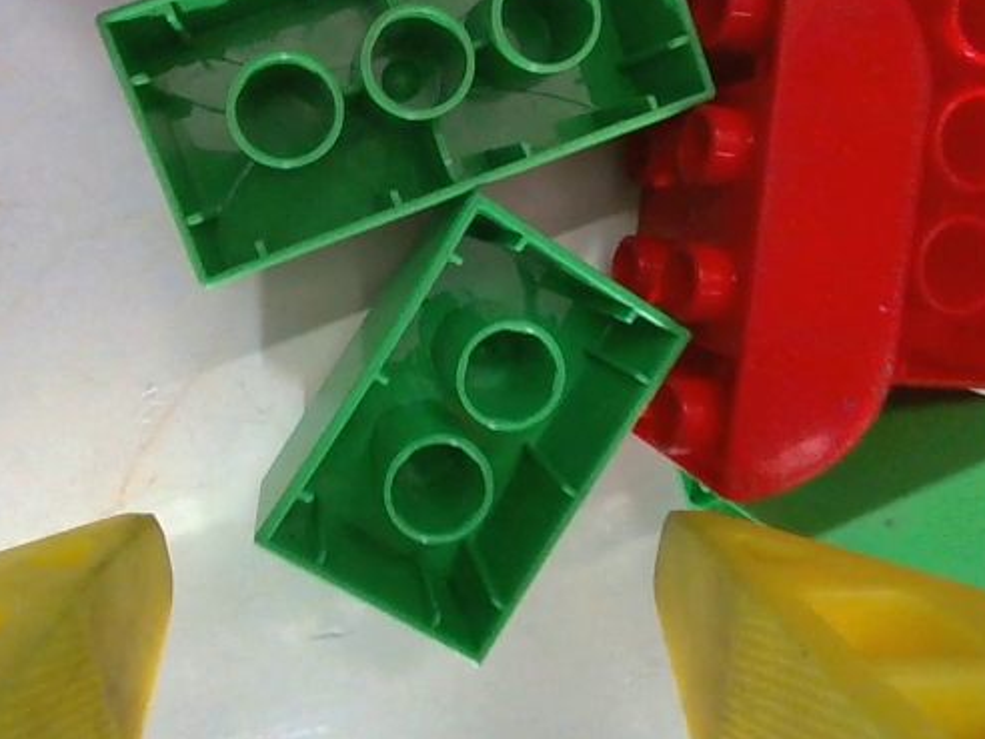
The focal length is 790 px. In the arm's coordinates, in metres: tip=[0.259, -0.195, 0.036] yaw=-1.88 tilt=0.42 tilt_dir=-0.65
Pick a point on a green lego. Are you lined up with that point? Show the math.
Green lego: at (467, 507)
Where the gripper would land: (411, 550)
Gap right in the image ~ 0.007 m
Gap up in the image ~ 0.004 m
Image right, in the arm's axes = (cos(yaw), sin(yaw)) = (cos(-1.88), sin(-1.88)) = (-0.304, -0.953)
Image up, in the arm's axes = (-sin(yaw), cos(yaw)) = (0.953, -0.304)
Move = gap right * image right + gap up * image up = 0.007 * (-0.304, -0.953) + 0.004 * (0.953, -0.304) = (0.002, -0.008) m
Goal = tip + move = (0.259, -0.195) + (0.002, -0.008) = (0.261, -0.203) m
Distance to move = sqrt(0.002**2 + (-0.008)**2) = 0.008 m
Lined up (within 0.02 m)? 0.008 < 0.02, so yes
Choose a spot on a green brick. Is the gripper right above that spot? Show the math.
Green brick: at (933, 493)
Where the gripper would land: (411, 550)
Gap right in the image ~ 0.060 m
Gap up in the image ~ 0.007 m
Image right, in the arm's axes = (cos(yaw), sin(yaw)) = (cos(-1.88), sin(-1.88)) = (-0.304, -0.953)
Image up, in the arm's axes = (-sin(yaw), cos(yaw)) = (0.953, -0.304)
Move = gap right * image right + gap up * image up = 0.060 * (-0.304, -0.953) + 0.007 * (0.953, -0.304) = (-0.012, -0.059) m
Goal = tip + move = (0.259, -0.195) + (-0.012, -0.059) = (0.247, -0.254) m
Distance to move = sqrt((-0.012)**2 + (-0.059)**2) = 0.060 m
Lined up (within 0.02 m)? 0.060 >= 0.02, so no
